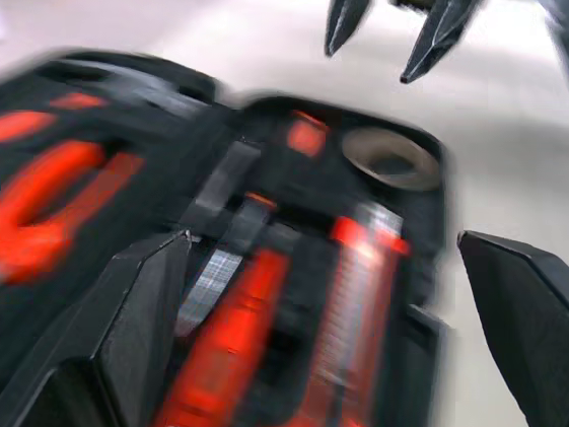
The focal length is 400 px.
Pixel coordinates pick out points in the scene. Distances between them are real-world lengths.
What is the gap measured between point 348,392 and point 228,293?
0.199ft

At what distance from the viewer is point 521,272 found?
0.245ft

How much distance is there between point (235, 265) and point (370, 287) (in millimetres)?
59

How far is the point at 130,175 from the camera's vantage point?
205mm

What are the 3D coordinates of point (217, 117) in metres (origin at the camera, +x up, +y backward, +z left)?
(0.059, -0.249, 0.041)

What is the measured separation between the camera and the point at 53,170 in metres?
0.204

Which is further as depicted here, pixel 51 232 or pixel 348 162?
pixel 348 162

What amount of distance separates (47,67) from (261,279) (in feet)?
0.732

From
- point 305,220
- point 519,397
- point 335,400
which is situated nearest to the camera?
point 519,397

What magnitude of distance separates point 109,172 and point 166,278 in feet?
0.474

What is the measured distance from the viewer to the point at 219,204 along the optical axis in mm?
199

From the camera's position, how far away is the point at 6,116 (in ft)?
0.747

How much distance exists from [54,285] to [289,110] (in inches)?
7.20

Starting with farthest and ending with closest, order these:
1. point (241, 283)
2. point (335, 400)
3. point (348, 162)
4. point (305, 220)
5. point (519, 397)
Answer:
point (348, 162) > point (305, 220) > point (241, 283) > point (335, 400) > point (519, 397)

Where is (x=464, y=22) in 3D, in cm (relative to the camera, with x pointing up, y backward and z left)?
(8.4, -17.5, -7.9)

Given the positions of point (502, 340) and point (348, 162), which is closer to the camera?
point (502, 340)

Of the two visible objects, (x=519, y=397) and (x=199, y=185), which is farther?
(x=199, y=185)

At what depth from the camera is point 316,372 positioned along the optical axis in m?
0.146

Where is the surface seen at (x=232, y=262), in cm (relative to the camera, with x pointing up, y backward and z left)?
(-2.1, -17.6, 2.3)

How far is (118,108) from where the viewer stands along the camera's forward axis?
25.5 centimetres

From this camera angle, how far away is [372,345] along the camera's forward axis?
153 mm

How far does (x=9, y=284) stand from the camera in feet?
0.504

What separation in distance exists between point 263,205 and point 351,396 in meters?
0.100
